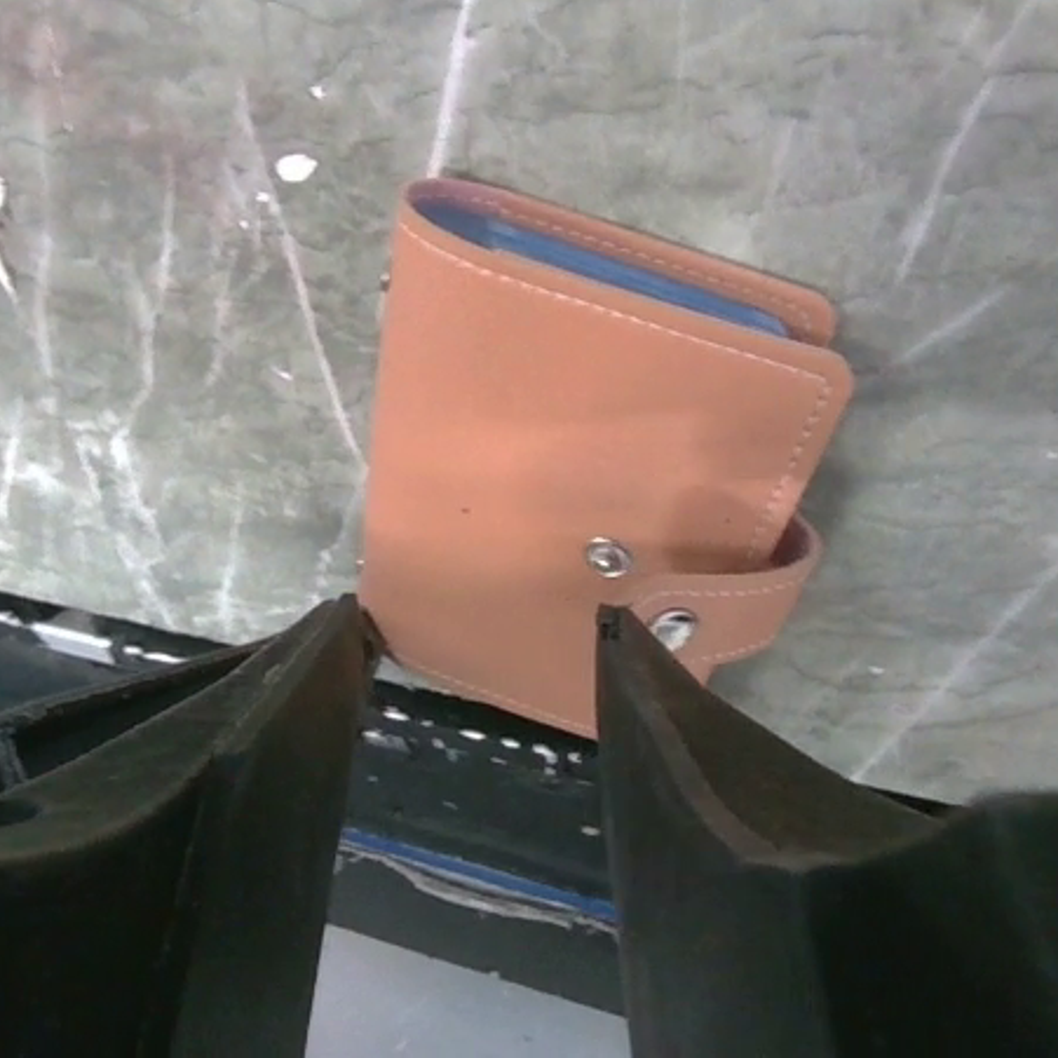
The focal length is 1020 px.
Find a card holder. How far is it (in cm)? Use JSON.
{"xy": [613, 383], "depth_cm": 16.2}
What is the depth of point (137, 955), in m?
0.065
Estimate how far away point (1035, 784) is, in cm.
20.4
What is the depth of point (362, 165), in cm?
17.9
